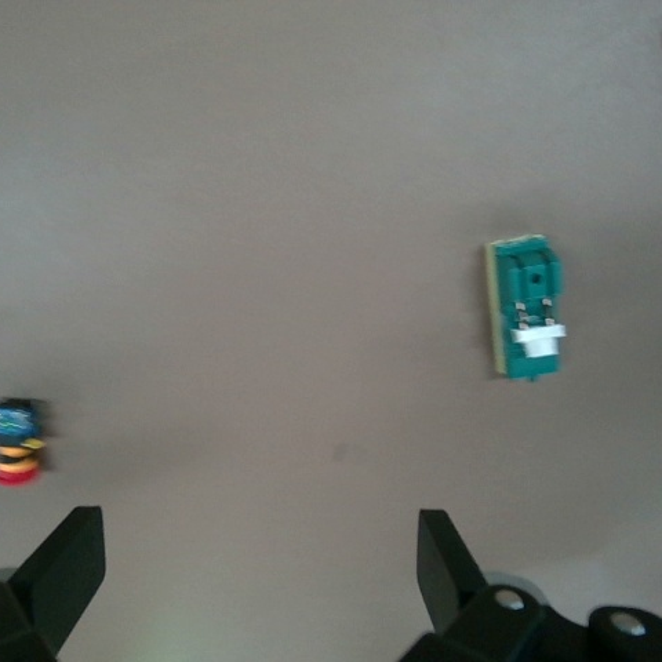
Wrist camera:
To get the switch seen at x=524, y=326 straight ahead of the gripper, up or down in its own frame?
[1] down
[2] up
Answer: 2
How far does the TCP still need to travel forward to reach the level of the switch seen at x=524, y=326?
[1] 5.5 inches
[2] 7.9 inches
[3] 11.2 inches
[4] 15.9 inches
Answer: 3
